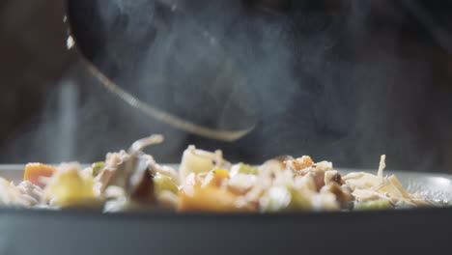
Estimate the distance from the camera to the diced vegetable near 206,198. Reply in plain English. The diced vegetable near 206,198 is at a depth of 255 mm.
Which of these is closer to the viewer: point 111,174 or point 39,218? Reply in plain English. Between point 39,218 and point 111,174, the nearer to the camera turns out to be point 39,218.
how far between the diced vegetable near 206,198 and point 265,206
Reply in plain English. The segment joining the diced vegetable near 206,198 and point 265,206 has a length of 26 mm.
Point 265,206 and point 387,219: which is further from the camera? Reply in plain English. Between point 265,206 and point 387,219, the object deeper in the scene is point 265,206.
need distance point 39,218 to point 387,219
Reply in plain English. Point 39,218 and point 387,219 sit about 91 mm from each other.
